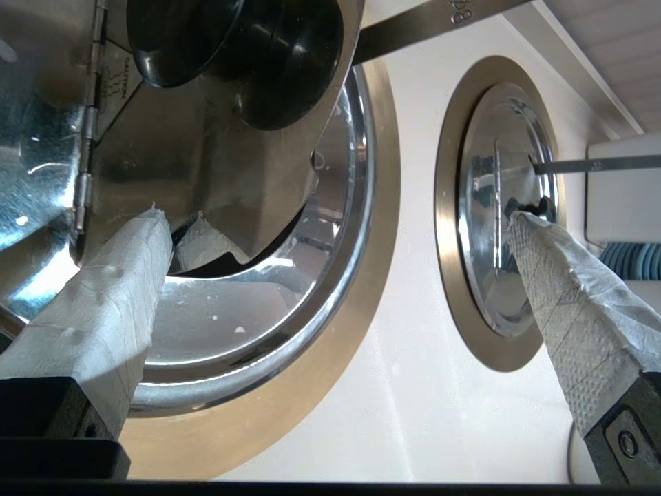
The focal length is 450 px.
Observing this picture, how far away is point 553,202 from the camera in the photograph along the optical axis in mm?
567

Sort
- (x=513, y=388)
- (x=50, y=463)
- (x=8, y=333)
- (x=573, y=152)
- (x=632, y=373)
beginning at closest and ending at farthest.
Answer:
(x=50, y=463) → (x=632, y=373) → (x=8, y=333) → (x=513, y=388) → (x=573, y=152)

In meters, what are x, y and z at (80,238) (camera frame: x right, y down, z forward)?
(-0.092, -0.004, 0.159)

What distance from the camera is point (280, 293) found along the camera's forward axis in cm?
23.4

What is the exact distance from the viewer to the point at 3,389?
6.8cm

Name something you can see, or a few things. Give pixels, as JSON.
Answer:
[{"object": "twin lid", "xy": [505, 207]}]

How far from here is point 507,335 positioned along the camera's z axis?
0.453 m

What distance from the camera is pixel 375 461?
11.65 inches

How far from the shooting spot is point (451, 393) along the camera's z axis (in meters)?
0.375

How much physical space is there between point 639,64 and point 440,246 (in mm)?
486

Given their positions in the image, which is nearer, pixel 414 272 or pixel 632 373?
pixel 632 373

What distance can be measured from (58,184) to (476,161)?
1.142 ft

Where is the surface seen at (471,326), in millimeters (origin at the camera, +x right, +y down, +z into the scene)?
(123, 69, 402)

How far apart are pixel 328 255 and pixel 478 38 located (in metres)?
0.296

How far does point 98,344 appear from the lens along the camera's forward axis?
0.263 ft

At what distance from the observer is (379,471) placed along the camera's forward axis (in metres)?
0.299

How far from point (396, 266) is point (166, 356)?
18.2 cm

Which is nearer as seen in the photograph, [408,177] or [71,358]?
[71,358]
